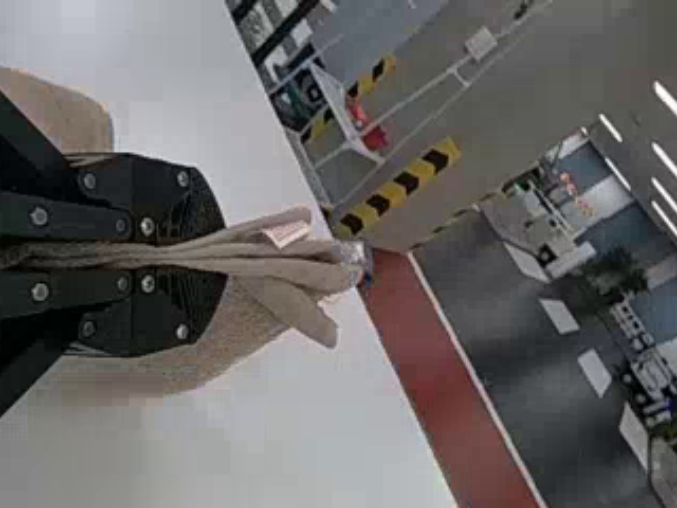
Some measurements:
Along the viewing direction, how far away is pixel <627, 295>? Somewhere near 37.7 ft.
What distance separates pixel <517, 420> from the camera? That's 10.2 ft.
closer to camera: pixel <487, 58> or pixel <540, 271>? Pixel <487, 58> is the nearer one.
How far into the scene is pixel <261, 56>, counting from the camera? Estimated at 7.5 ft.
